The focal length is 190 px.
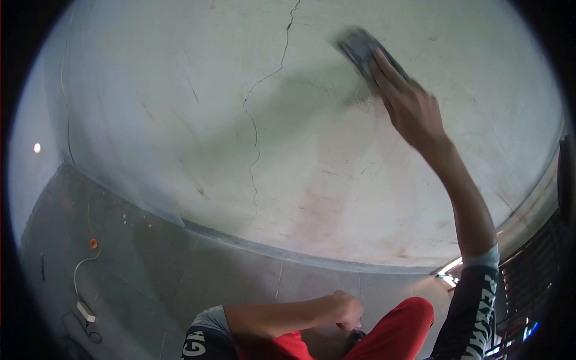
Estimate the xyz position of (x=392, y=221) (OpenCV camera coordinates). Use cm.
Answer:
(32.2, 12.6, 51.2)

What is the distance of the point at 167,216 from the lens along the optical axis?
675 mm

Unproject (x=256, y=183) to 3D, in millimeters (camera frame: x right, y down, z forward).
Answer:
(-88, 4, 470)

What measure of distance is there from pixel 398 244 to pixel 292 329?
56.5 cm

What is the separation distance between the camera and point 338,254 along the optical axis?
2.274 ft

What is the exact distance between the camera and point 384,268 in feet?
2.540

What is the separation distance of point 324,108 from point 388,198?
0.298 m

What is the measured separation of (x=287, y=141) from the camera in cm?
37.4

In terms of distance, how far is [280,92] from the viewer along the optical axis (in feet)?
0.987

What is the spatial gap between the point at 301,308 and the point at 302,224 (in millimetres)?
330

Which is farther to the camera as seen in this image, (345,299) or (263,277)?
(263,277)

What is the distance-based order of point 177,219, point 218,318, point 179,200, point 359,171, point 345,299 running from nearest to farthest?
point 218,318, point 345,299, point 359,171, point 179,200, point 177,219

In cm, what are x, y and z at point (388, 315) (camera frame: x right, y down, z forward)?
(27.6, 37.7, 36.3)

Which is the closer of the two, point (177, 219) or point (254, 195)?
point (254, 195)

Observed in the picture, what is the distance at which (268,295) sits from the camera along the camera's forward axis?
0.646 meters

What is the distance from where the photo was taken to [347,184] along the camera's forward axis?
429mm

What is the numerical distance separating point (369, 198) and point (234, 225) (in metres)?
0.461

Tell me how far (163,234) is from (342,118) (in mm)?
857

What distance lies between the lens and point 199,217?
643 millimetres

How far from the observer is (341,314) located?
10.00 inches

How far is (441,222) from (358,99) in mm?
557

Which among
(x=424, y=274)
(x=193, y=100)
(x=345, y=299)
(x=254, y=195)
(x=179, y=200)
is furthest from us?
(x=424, y=274)
